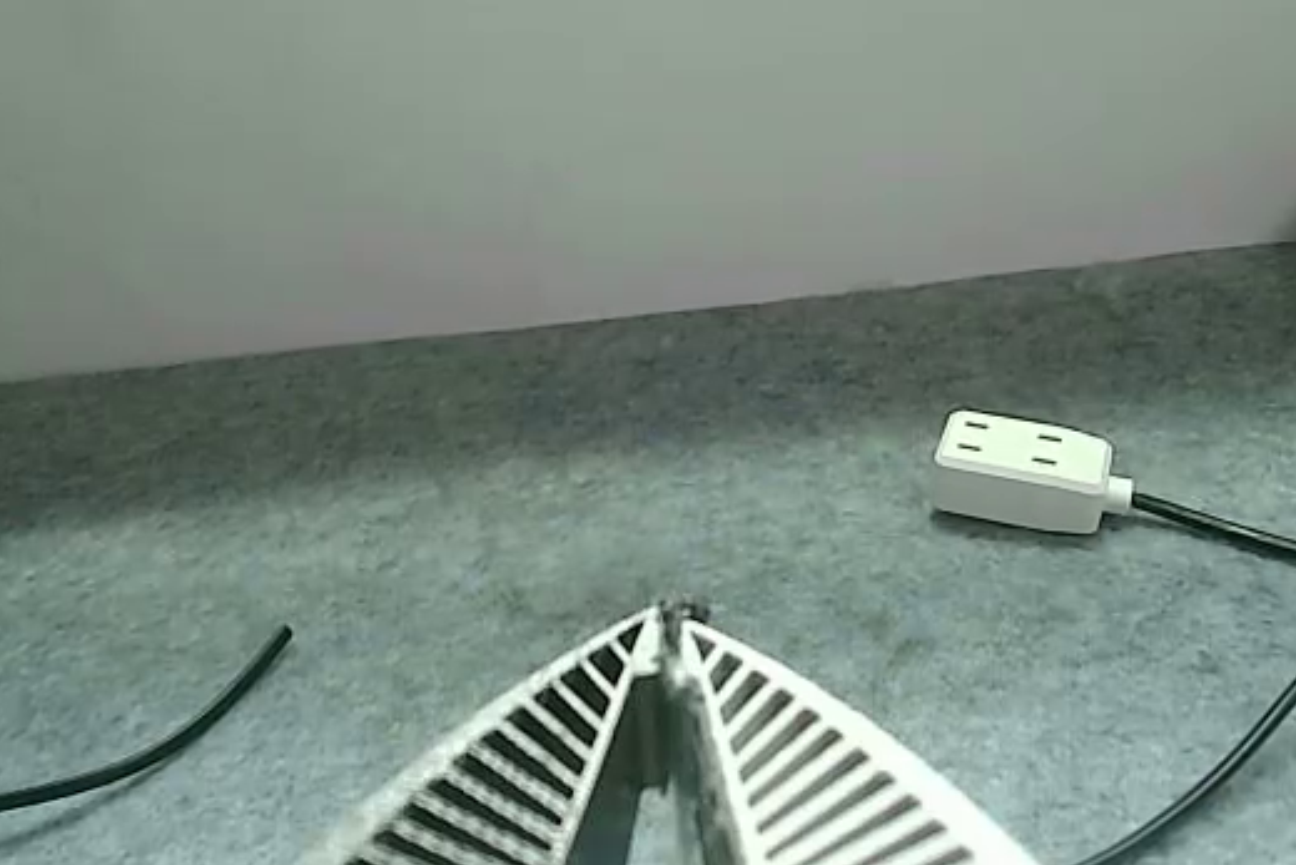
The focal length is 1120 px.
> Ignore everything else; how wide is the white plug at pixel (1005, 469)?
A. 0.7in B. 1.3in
B. 1.3in
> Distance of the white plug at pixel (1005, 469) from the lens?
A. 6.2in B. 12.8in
B. 12.8in
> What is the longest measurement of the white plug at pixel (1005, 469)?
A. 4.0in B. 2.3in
B. 2.3in
